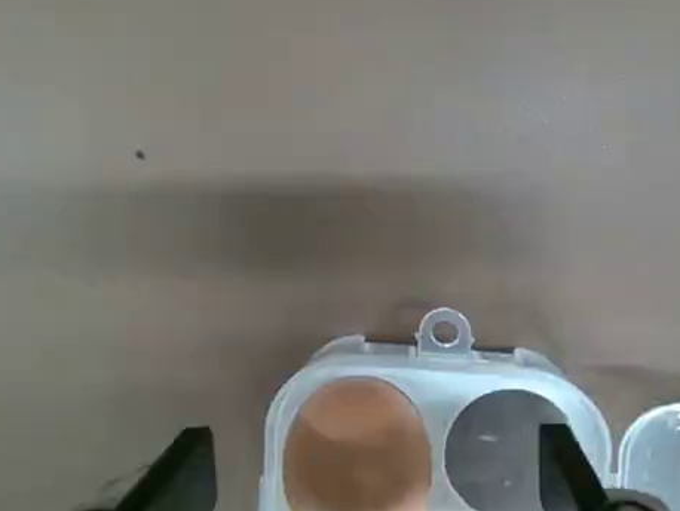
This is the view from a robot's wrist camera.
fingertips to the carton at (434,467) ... 3 cm
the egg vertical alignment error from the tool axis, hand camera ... down: 1 cm
